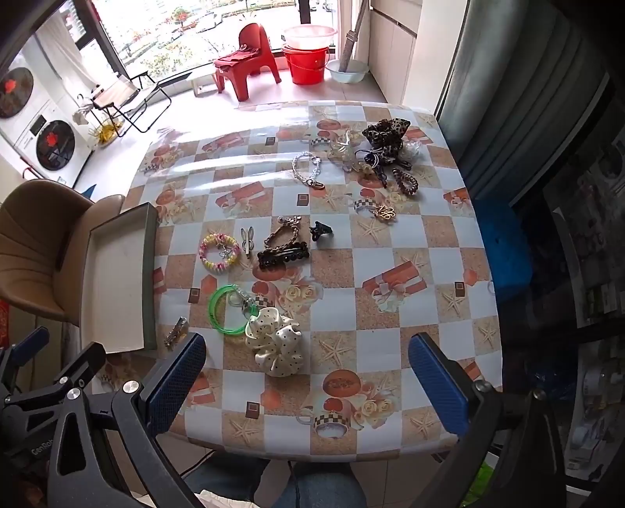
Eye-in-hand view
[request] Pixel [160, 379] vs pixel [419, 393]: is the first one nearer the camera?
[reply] yes
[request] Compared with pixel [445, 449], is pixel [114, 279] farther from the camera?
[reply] yes
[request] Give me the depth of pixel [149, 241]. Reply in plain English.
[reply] Close to 386 millimetres.
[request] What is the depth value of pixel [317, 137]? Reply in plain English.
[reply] I'd estimate 458 millimetres.
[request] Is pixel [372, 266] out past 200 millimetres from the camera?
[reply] yes
